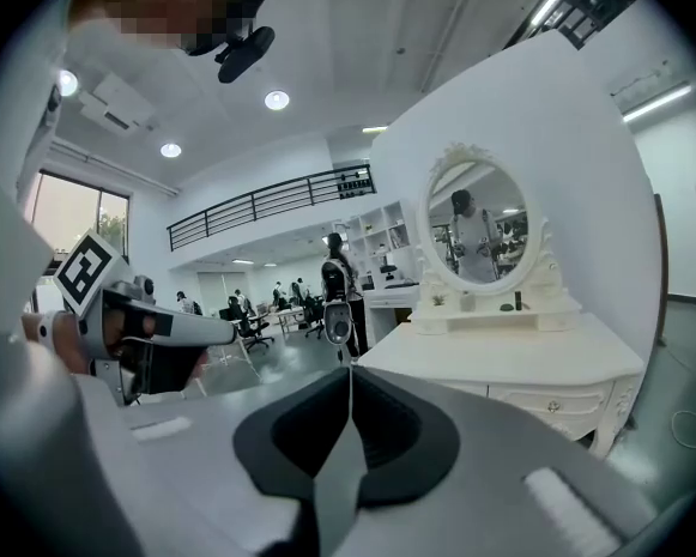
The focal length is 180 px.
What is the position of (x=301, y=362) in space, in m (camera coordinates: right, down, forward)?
(-0.698, 1.253, 2.520)

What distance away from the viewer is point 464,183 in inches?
28.10

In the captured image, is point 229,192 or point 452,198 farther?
point 229,192

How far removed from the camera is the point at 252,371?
2.36 metres

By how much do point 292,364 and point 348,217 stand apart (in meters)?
3.29

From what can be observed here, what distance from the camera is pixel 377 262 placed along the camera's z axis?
280.5 centimetres

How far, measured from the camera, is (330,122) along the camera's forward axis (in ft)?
12.88

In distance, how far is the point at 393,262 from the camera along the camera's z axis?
3641 millimetres

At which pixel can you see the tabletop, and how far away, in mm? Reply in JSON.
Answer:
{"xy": [507, 361], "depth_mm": 436}

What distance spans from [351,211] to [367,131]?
2628 mm

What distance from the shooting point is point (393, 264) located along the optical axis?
3644 millimetres

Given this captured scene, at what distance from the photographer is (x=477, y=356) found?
52.4 cm

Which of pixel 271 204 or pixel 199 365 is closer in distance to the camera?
pixel 199 365

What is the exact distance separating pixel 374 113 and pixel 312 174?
8.038ft

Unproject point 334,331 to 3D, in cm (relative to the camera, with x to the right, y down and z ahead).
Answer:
(-14.6, 58.2, 194.6)

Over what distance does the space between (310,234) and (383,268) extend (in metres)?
2.31

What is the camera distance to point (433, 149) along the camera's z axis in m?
1.51
